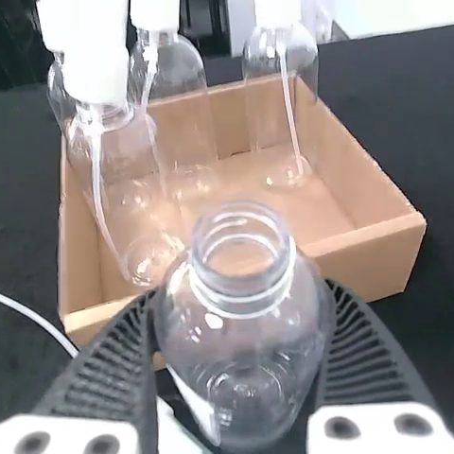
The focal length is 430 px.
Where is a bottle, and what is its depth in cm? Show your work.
Pixel: (280, 51)
Edge pixels: (245, 94), (316, 94)
Size in pixels = 316 - 245 = 71 px
True size ≈ 3.9 cm
Depth = focal length × true size / size in pixels = 430 × 3.9 / 71 = 23.6 cm
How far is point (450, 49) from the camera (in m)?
0.369
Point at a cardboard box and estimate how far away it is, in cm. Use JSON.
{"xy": [351, 219], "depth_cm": 23.7}
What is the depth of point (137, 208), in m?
0.259
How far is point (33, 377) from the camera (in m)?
0.196
